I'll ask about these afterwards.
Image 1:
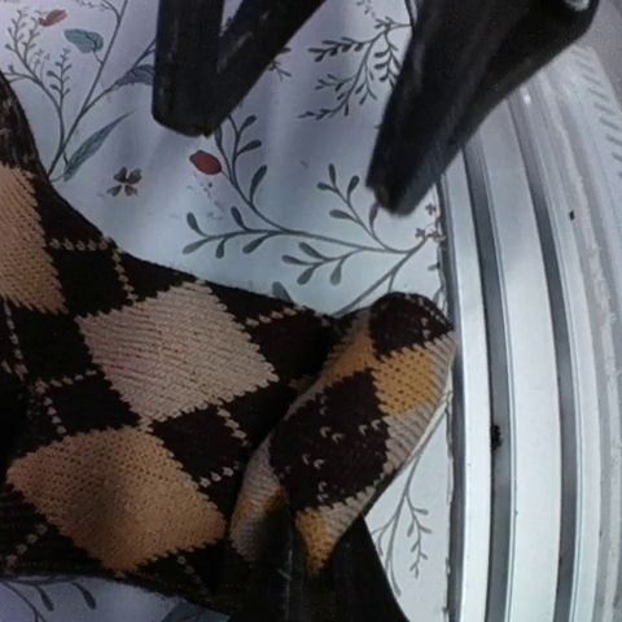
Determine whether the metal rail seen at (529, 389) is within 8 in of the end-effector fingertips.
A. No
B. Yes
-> B
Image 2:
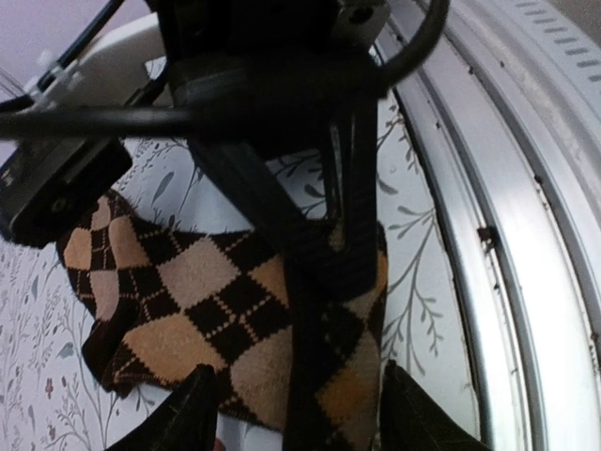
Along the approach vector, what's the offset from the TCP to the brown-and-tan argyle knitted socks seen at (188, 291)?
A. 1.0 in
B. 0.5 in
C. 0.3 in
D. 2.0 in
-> D
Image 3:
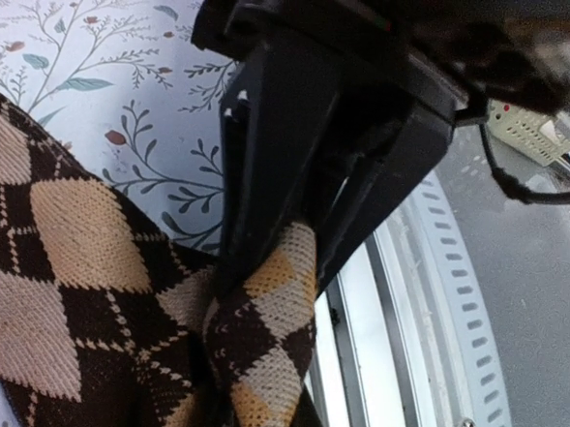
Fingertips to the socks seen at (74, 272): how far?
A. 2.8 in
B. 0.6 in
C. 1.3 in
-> A
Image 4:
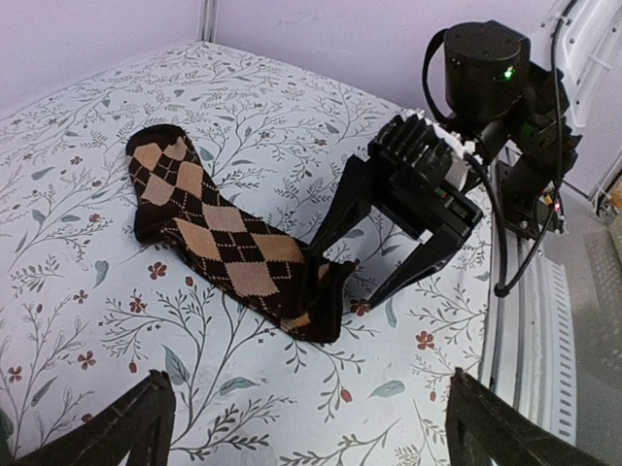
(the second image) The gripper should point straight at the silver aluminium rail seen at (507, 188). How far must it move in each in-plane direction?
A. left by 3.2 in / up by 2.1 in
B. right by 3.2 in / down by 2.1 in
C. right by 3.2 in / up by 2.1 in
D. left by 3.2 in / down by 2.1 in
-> C
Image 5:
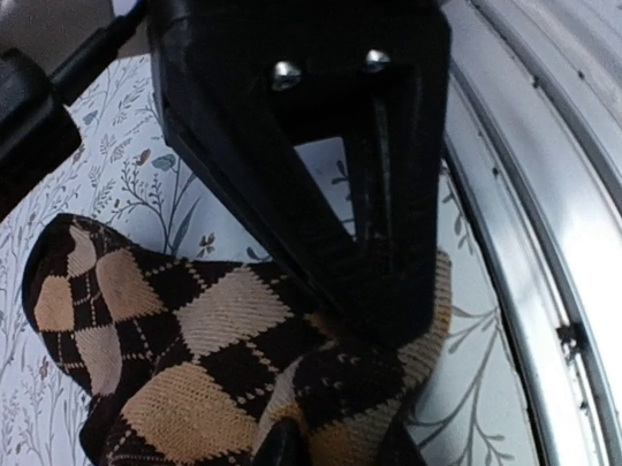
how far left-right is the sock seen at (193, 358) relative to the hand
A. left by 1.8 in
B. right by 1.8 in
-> A
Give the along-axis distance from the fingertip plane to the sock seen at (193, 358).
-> 0.8 in
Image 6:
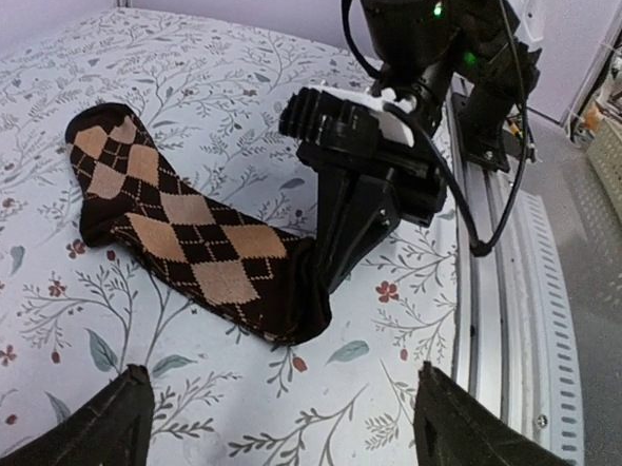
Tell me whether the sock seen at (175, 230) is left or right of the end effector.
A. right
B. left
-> B
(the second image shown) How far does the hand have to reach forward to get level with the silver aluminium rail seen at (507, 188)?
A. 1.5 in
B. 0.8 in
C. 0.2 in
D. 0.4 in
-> A
